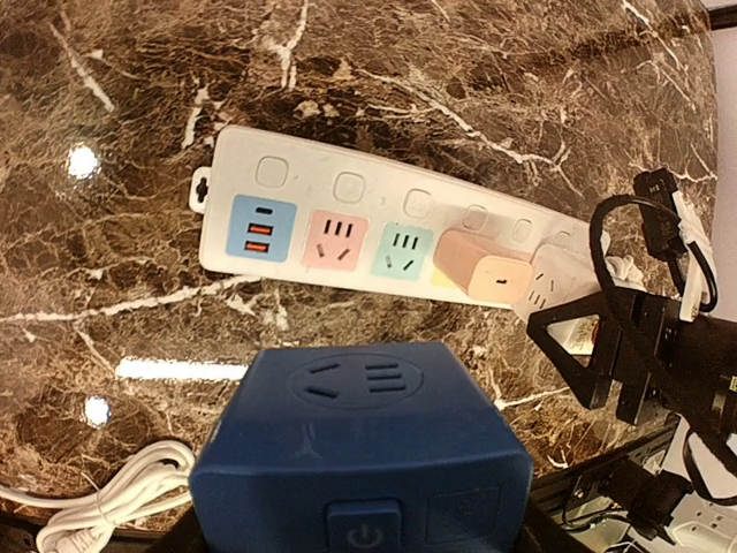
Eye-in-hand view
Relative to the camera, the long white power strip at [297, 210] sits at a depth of 218 millimetres.
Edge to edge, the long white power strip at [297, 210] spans 80 millimetres.
